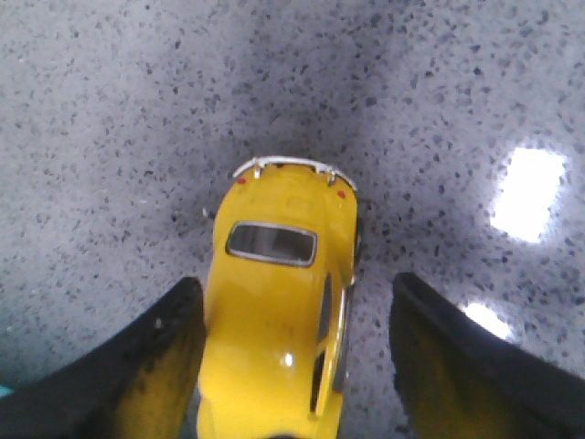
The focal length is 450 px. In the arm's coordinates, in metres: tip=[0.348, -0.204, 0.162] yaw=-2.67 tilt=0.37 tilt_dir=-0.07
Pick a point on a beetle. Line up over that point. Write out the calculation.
Beetle: at (279, 312)
Spot straight below the gripper: (294, 324)
Offset right in the picture ≈ -0.004 m
Offset up in the picture ≈ 0.002 m
Picture right, in the arm's axes = (cos(yaw), sin(yaw)) = (cos(-2.67), sin(-2.67)) = (-0.891, -0.454)
Picture up, in the arm's axes = (-sin(yaw), cos(yaw)) = (0.454, -0.891)
Move = offset right · picture right + offset up · picture up = -0.004 · (-0.891, -0.454) + 0.002 · (0.454, -0.891) = (0.004, 0.000) m
Goal = tip + move = (0.348, -0.204) + (0.004, 0.000) = (0.352, -0.204) m
Length of the move = √(0.004² + 0.000²) = 0.004 m
Lined up before moving (within 0.02 m)? 0.004 < 0.02, so yes
